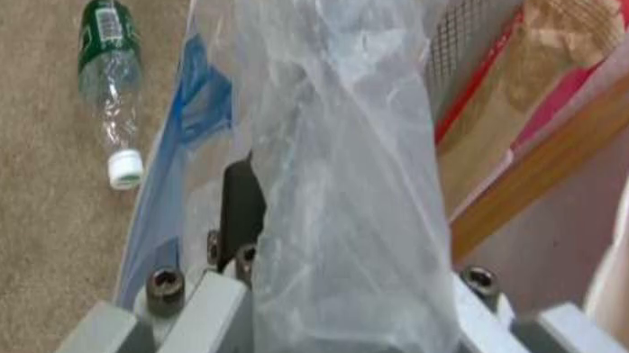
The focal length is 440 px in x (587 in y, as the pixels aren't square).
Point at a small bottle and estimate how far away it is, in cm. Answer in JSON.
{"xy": [111, 68], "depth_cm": 40.0}
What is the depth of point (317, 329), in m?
0.08
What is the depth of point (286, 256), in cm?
8.5
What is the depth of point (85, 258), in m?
0.38
